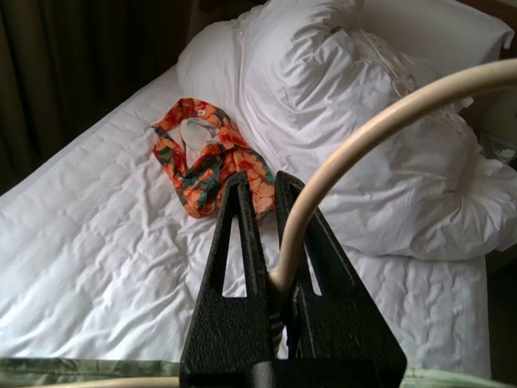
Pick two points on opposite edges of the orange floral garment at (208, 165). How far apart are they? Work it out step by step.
Real size ≈ 22.1 cm
Opposite edges: (174, 186), (246, 143)
Apparent size = sqrt((246 - 174)^2 + (186 - 143)^2) = 84 px
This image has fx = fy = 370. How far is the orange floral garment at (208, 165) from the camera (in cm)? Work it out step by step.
Depth = focal length * real size / apparent size = 370 * 22.1 / 84 = 97.3 cm
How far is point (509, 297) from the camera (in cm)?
166.3
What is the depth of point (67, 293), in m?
0.726
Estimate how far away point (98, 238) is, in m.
0.820
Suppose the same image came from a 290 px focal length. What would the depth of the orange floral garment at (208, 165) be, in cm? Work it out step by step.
Depth = focal length * real size / apparent size = 290 * 22.1 / 84 = 76.3 cm
